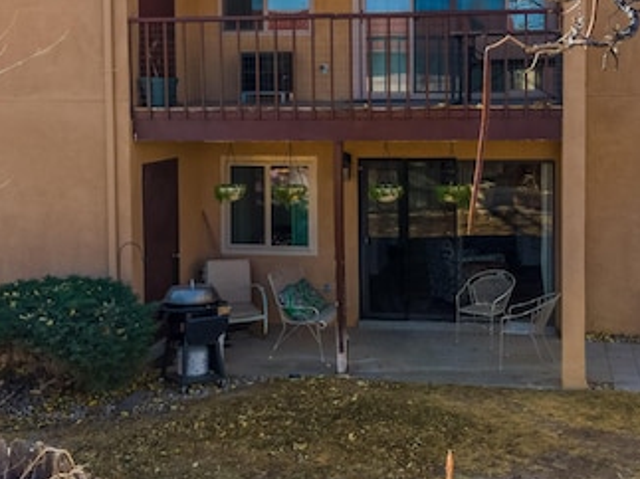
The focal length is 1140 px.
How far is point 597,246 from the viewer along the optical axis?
46.5 ft

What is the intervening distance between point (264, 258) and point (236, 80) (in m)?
2.29

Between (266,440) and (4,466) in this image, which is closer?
(4,466)

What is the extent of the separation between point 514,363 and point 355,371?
70.6 inches

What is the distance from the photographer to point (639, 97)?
13890 mm

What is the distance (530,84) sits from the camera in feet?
42.8

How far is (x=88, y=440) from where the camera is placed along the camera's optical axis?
9.90 m

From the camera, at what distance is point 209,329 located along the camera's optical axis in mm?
11689

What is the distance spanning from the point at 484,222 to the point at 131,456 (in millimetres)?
6387

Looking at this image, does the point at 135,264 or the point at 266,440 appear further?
the point at 135,264

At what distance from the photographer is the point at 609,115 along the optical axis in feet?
45.8

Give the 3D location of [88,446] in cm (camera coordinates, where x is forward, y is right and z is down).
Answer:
(972, -197, 176)

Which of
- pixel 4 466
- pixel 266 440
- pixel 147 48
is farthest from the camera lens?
pixel 147 48

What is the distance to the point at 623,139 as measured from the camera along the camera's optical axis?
1396 centimetres

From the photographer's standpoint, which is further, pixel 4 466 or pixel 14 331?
pixel 14 331

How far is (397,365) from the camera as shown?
491 inches

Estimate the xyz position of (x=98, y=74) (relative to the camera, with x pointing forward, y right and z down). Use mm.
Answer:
(12348, -2389, -1781)

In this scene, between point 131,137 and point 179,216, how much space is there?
1.88 meters

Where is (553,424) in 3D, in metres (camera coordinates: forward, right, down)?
(10.27, 2.10, 1.67)

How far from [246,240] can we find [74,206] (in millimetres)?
2901

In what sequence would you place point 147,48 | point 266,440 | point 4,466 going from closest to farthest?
point 4,466
point 266,440
point 147,48

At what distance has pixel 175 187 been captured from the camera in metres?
13.9

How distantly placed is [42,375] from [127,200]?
88.5 inches
